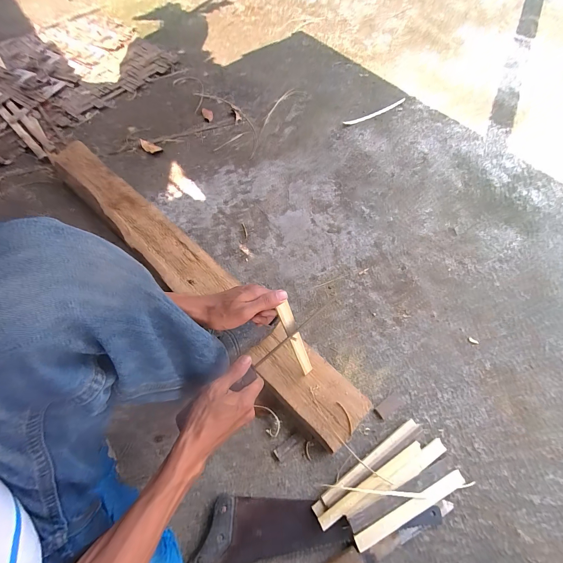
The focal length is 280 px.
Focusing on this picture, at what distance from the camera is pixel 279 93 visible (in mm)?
1097

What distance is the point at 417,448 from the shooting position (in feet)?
1.761

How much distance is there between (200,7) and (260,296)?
1746 millimetres

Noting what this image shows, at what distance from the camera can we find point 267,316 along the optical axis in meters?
0.417

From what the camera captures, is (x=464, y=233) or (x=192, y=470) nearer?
(x=192, y=470)

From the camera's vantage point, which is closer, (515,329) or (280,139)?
(515,329)

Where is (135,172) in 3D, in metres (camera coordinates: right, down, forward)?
(-0.475, -0.355, 0.911)

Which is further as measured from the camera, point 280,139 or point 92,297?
point 280,139

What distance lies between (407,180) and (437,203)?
0.120 m

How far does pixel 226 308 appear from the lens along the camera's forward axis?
0.376 metres

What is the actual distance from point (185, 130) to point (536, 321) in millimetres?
1199

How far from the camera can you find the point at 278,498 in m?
0.507

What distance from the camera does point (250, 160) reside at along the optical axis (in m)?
0.941

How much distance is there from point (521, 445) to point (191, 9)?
2075 millimetres

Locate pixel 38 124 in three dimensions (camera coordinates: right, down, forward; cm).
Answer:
(-86.7, -56.2, 99.7)

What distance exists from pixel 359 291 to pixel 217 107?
2.968ft

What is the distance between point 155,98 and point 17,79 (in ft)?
1.829

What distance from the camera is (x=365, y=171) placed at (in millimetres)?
898

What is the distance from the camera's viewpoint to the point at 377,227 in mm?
797

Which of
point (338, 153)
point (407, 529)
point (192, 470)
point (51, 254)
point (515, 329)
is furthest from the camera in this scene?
point (338, 153)

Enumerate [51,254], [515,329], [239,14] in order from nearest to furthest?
[51,254], [515,329], [239,14]

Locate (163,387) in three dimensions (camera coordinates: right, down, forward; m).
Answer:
(-0.135, 0.122, 0.321)

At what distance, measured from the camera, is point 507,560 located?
0.465 m
